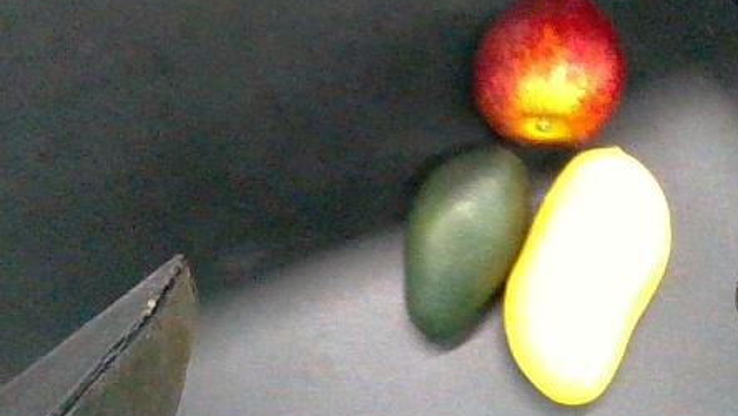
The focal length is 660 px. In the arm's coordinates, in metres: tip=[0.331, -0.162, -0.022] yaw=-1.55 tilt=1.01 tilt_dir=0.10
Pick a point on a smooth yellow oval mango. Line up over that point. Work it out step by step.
Smooth yellow oval mango: at (592, 258)
Going straight down, the gripper lands at: (471, 404)
Gap right in the picture ≈ 0.058 m
Gap up in the picture ≈ 0.059 m
Picture right, in the arm's axes = (cos(yaw), sin(yaw)) = (cos(-1.55), sin(-1.55)) = (0.021, -1.000)
Picture up, in the arm's axes = (-sin(yaw), cos(yaw)) = (1.000, 0.021)
Move = gap right × picture right + gap up × picture up = 0.058 × (0.021, -1.000) + 0.059 × (1.000, 0.021) = (0.060, -0.057) m
Goal = tip + move = (0.331, -0.162) + (0.060, -0.057) = (0.391, -0.219) m
Length of the move = √(0.060² + (-0.057)²) = 0.083 m
Lined up before moving (within 0.02 m)? 0.083 ≥ 0.02, so no
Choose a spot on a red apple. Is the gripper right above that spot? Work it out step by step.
Red apple: at (549, 67)
Going straight down, the gripper lands at: (471, 404)
Gap right in the picture ≈ 0.043 m
Gap up in the picture ≈ 0.145 m
Picture right, in the arm's axes = (cos(yaw), sin(yaw)) = (cos(-1.55), sin(-1.55)) = (0.021, -1.000)
Picture up, in the arm's axes = (-sin(yaw), cos(yaw)) = (1.000, 0.021)
Move = gap right × picture right + gap up × picture up = 0.043 × (0.021, -1.000) + 0.145 × (1.000, 0.021) = (0.146, -0.040) m
Goal = tip + move = (0.331, -0.162) + (0.146, -0.040) = (0.477, -0.202) m
Length of the move = √(0.146² + (-0.040)²) = 0.151 m
Lined up (within 0.02 m)? 0.151 ≥ 0.02, so no
